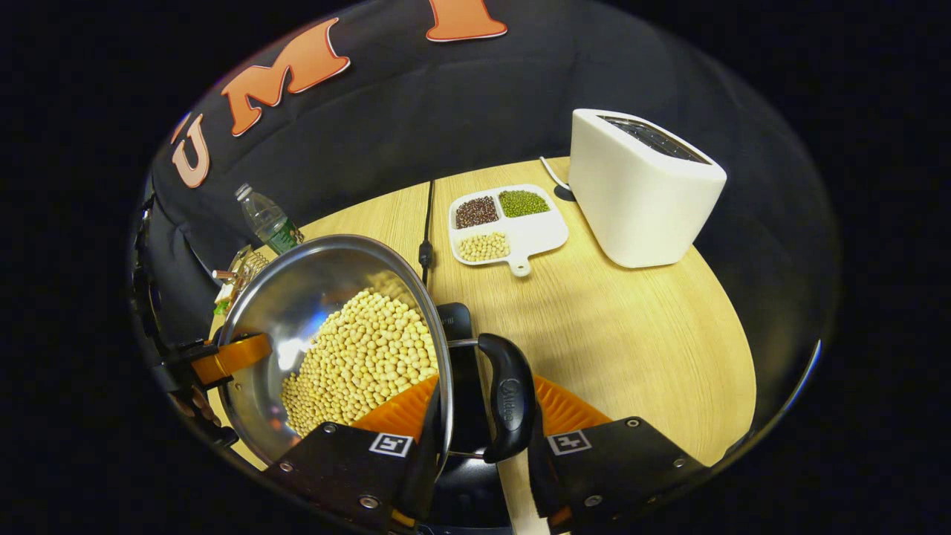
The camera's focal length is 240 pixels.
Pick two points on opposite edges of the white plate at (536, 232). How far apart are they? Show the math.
True size: about 15.1 cm
Edges: (450, 243), (564, 222)
Size in the image = sqrt((564 - 450)^2 + (243 - 222)^2) = 116 px
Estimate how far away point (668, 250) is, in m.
0.19
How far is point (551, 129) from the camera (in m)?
0.40
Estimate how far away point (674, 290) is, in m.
0.20
